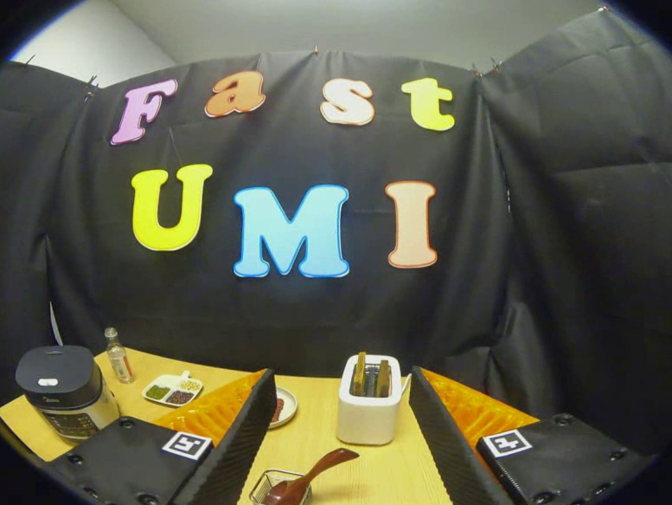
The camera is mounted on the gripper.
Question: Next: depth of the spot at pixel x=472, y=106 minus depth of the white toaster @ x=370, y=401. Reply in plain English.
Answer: 0.412 m behind.

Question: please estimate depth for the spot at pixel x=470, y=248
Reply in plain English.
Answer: 0.852 m from the camera.

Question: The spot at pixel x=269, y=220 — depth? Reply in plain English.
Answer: 0.825 m from the camera.

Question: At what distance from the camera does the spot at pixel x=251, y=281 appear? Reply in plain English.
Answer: Its depth is about 0.833 m.

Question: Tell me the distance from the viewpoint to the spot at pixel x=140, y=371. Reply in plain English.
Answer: Somewhere near 0.680 m.

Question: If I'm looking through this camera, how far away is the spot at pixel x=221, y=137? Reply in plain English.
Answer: 0.812 m from the camera.

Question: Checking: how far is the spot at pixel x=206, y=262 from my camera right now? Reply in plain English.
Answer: Approximately 0.823 m.

